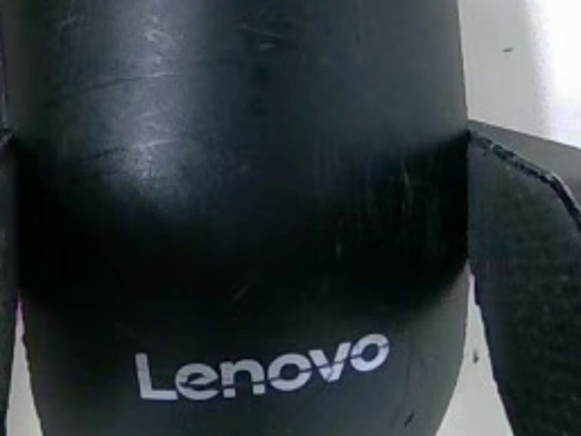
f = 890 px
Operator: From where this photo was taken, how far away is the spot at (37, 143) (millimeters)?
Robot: 89
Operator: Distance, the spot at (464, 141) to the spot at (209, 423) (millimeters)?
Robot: 41
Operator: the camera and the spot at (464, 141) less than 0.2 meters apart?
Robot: yes
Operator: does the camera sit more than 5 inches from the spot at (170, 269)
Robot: no
